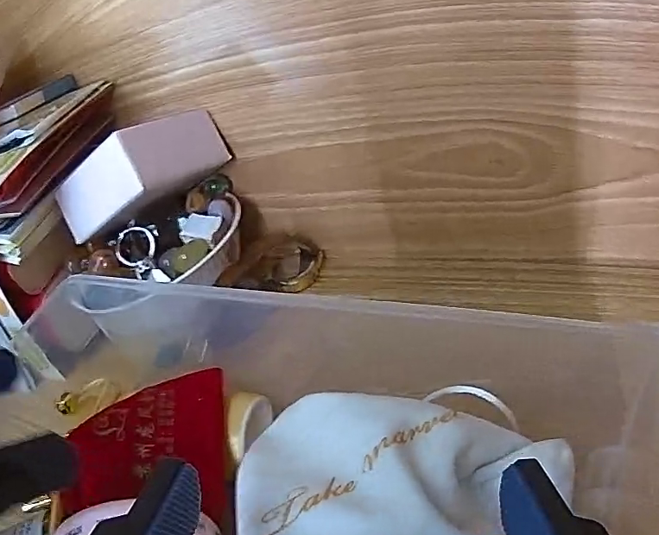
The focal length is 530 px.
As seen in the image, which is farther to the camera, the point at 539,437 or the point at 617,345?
the point at 539,437

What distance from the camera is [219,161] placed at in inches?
11.48

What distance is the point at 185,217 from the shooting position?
0.281 metres

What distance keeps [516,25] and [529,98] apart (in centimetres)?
3.6

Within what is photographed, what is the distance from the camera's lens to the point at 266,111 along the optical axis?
0.924 feet

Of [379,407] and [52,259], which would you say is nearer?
[379,407]

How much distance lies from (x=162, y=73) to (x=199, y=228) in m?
0.098

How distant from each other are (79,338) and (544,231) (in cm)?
24.8

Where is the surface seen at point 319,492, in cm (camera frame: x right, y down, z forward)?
(-0.3, 5.8, 13.0)

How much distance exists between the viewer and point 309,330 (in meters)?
0.184

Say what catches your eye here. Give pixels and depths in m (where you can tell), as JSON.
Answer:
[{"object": "clear plastic bin", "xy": [641, 368]}, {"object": "white cloth pouch", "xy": [382, 523], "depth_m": 0.116}, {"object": "wooden desk", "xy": [442, 66], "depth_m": 0.233}]

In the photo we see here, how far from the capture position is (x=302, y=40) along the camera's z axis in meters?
0.249

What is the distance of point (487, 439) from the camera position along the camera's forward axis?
0.142 m

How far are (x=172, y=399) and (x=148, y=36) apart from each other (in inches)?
7.96

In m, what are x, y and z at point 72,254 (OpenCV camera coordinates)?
(-0.153, -0.011, 0.294)

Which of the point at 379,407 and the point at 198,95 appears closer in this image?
the point at 379,407

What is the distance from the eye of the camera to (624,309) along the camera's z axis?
233 millimetres

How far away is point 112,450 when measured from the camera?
18.0 centimetres
